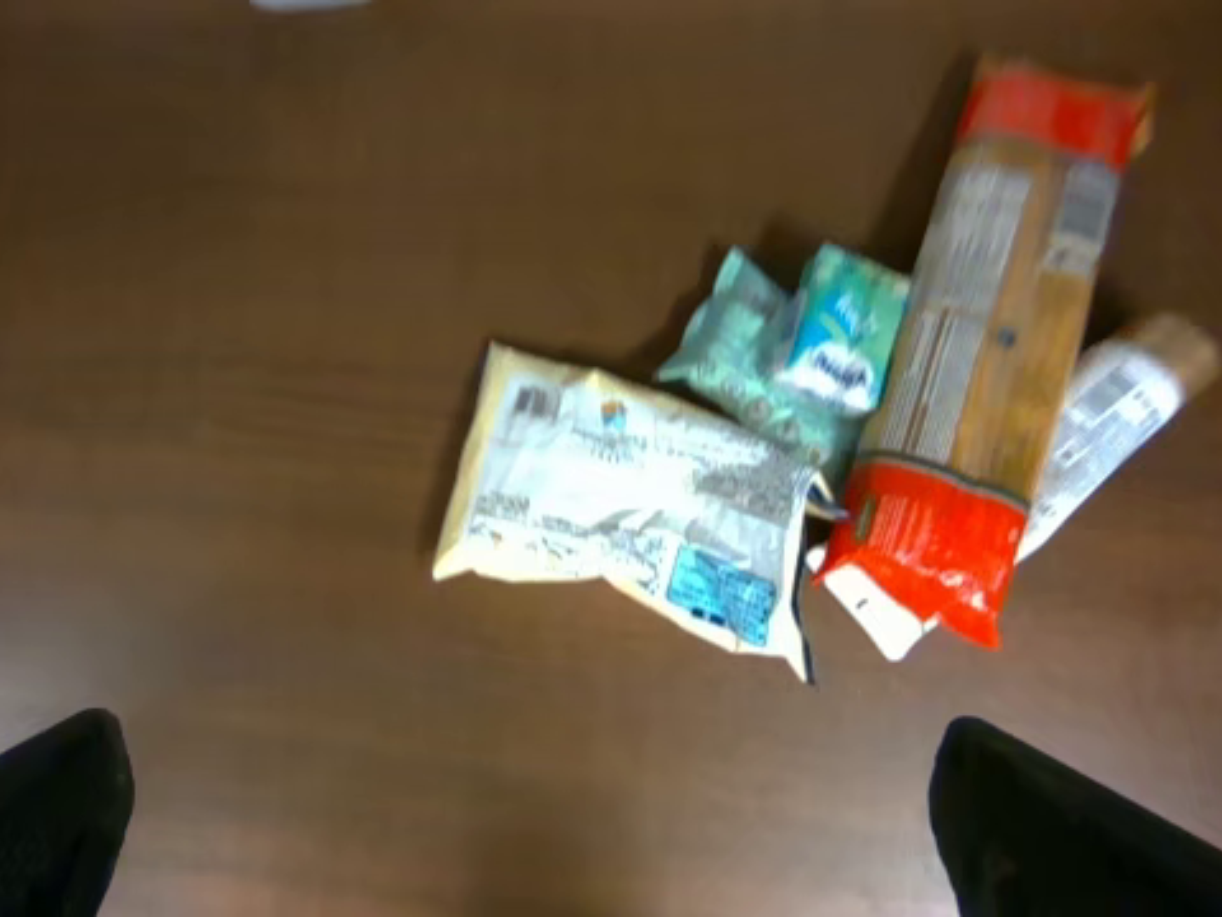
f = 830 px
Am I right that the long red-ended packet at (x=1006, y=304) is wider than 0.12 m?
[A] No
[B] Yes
[A] No
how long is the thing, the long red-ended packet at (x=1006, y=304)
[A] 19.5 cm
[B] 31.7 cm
[B] 31.7 cm
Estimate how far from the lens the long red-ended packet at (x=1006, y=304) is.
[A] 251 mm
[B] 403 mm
[B] 403 mm
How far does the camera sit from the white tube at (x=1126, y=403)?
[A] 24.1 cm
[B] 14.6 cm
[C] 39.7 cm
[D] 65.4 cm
[C] 39.7 cm
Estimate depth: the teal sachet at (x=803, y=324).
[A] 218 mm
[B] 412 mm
[B] 412 mm
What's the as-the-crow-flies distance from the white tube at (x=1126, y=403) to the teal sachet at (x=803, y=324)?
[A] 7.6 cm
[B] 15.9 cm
[B] 15.9 cm
